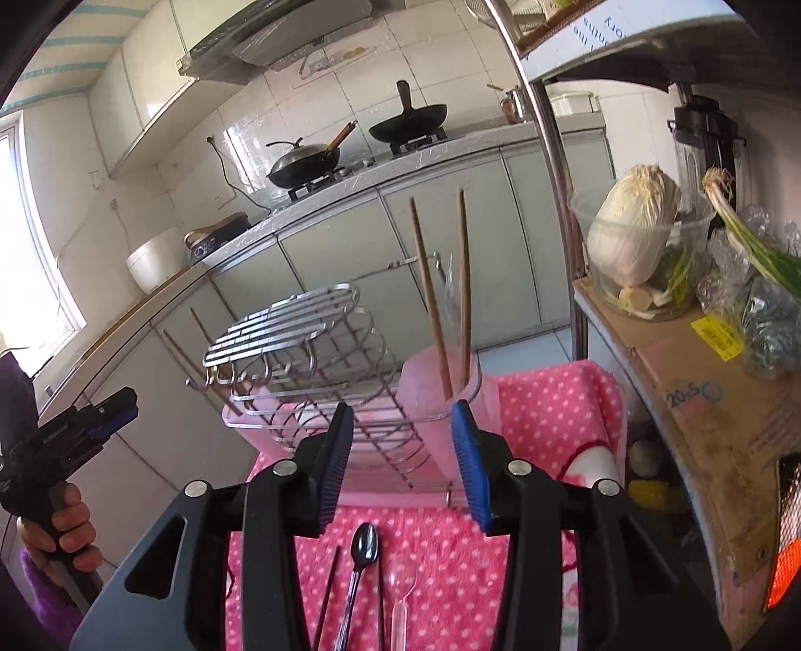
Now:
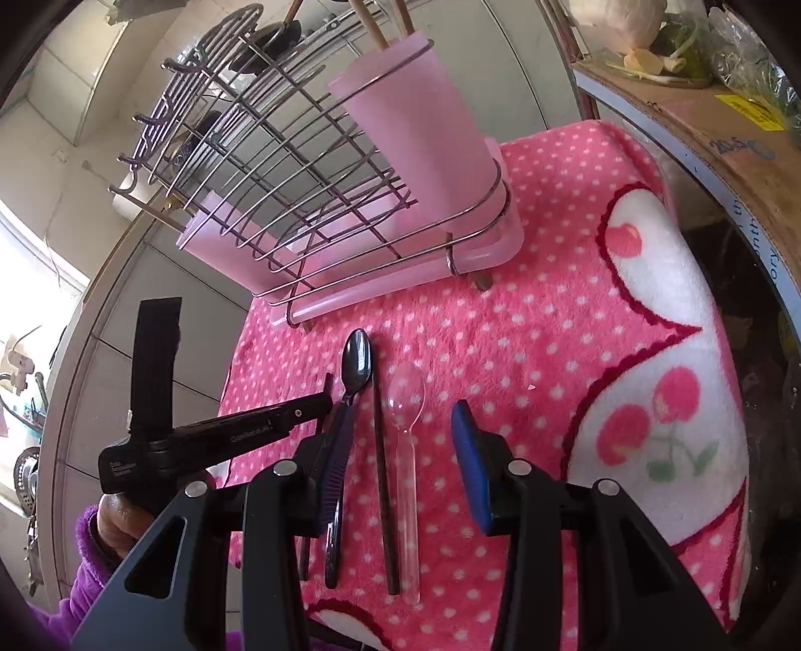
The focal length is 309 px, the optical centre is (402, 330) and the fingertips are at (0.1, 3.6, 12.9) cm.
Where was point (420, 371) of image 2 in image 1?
[415, 562]
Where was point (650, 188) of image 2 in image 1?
[605, 443]
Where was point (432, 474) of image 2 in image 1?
[417, 626]
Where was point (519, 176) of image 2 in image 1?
[508, 419]
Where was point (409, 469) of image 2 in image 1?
[401, 622]
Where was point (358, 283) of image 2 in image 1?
[373, 493]
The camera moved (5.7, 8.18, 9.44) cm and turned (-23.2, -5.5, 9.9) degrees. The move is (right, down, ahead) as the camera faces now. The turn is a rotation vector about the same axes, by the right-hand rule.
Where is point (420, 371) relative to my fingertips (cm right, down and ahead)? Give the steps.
In image 1: (415, 562)
Lens distortion: too large to triangulate
Estimated depth ≈ 21.8 cm
Right of the camera = (x - centre x) · depth / focal length = (420 - 402) · 21.8 / 309 = 1.3 cm
Down from the camera = (y - centre y) · depth / focal length = (371 - 330) · 21.8 / 309 = 2.9 cm
Offset = (right, down, depth) - fingertips = (1.3, 2.9, 21.8) - (0.1, 3.6, 12.9) = (1.2, -0.7, 8.9) cm
Between the fingers? no
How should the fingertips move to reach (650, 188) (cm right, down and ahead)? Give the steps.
In image 1: (605, 443)
Lens distortion: too large to triangulate
Estimated depth ≈ 15.9 cm
Right of the camera ≈ 18.9 cm
Down from the camera ≈ -10.9 cm
Offset = (right, down, depth) - fingertips = (18.9, -10.9, 15.9) - (0.1, 3.6, 12.9) = (18.8, -14.5, 3.0) cm
Between the fingers? no
